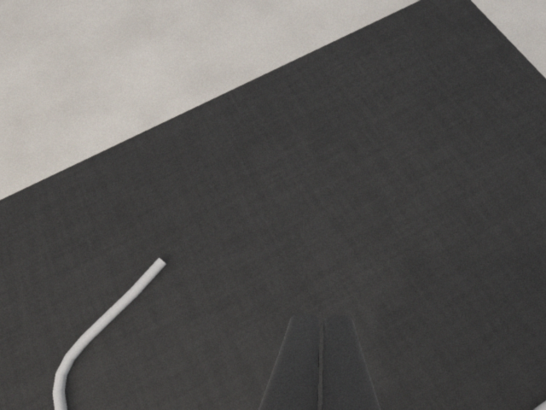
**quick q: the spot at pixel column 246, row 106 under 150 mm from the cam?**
No.

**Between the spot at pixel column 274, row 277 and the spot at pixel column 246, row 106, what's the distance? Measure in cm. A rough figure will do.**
About 10 cm apart.

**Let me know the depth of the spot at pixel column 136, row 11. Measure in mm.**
Approximately 298 mm.

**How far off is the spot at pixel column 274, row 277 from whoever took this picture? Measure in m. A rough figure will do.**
It's about 0.22 m away.

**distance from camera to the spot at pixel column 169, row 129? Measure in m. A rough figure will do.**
It's roughly 0.26 m from the lens.

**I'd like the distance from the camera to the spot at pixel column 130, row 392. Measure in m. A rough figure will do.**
I'd estimate 0.21 m.

